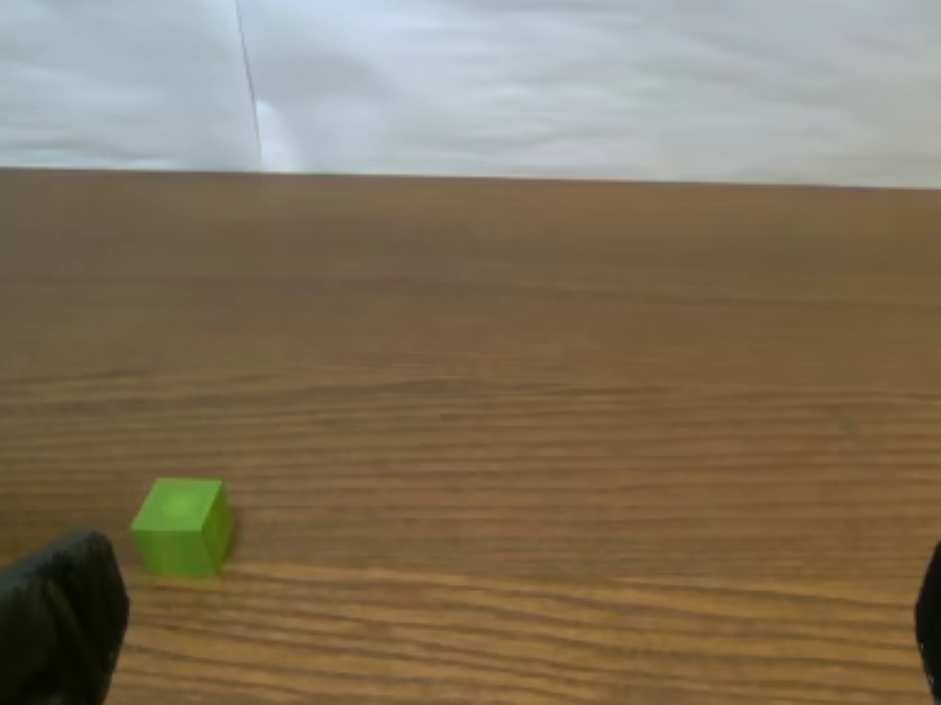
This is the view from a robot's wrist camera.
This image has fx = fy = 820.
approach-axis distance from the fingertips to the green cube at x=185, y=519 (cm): 15.4
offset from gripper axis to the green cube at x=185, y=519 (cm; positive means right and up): (-12.4, -12.8)
